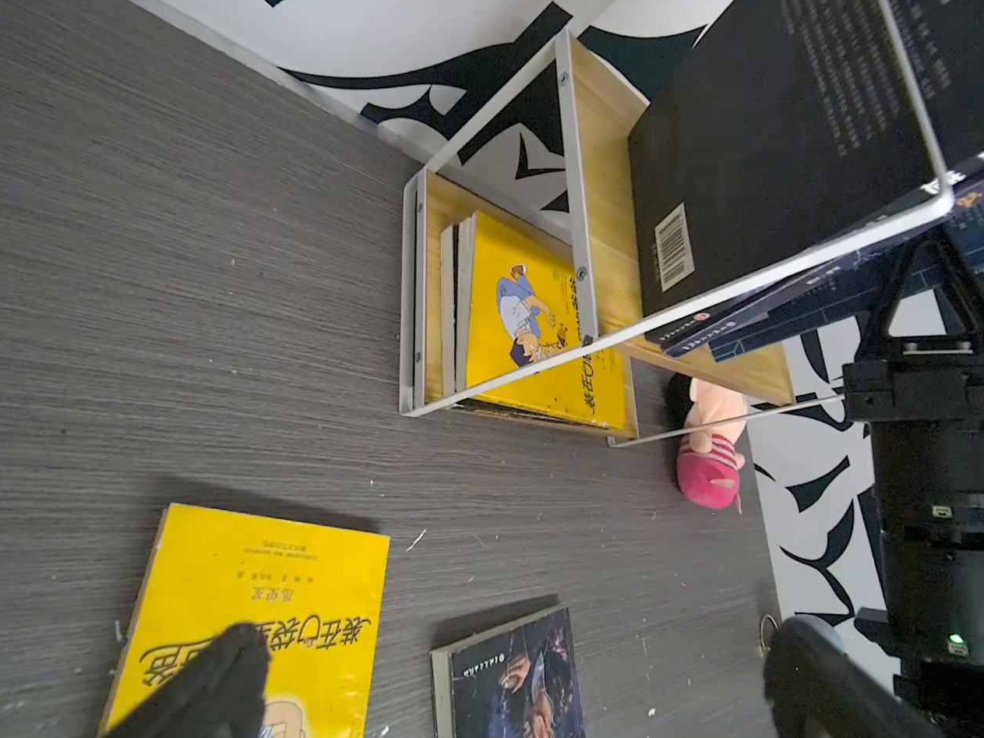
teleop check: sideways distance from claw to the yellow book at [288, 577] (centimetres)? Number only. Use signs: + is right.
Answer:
-13.3
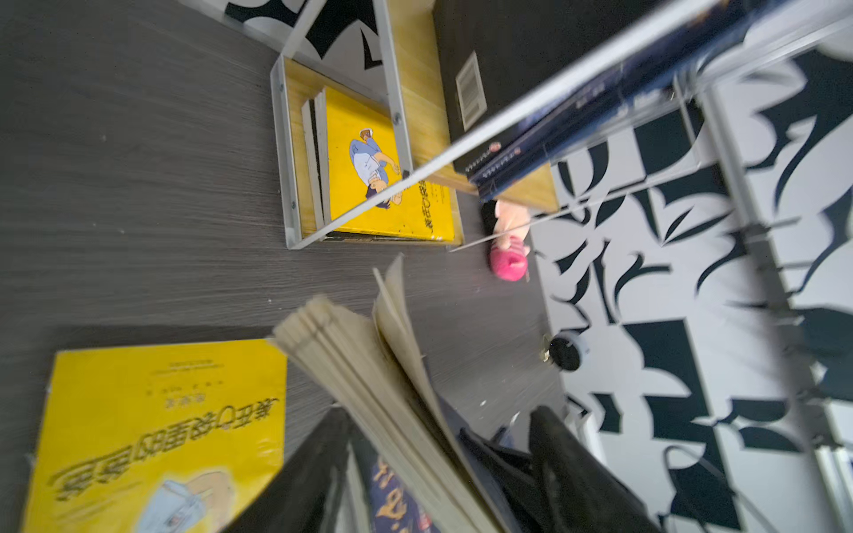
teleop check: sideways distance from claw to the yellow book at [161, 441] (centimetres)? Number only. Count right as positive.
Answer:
-19.9
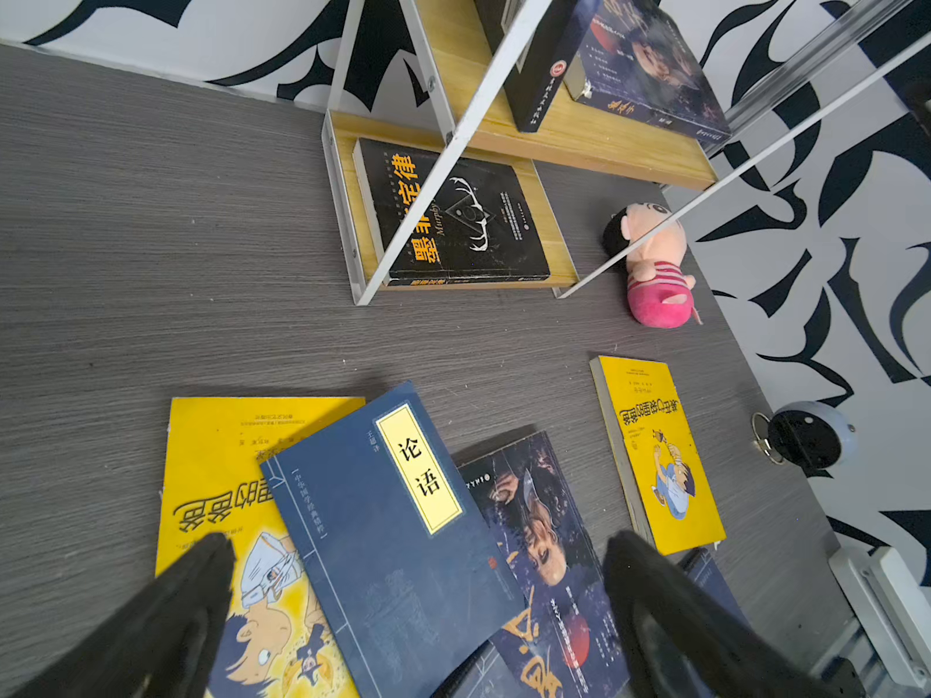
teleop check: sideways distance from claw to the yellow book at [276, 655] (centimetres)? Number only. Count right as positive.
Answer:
-8.8
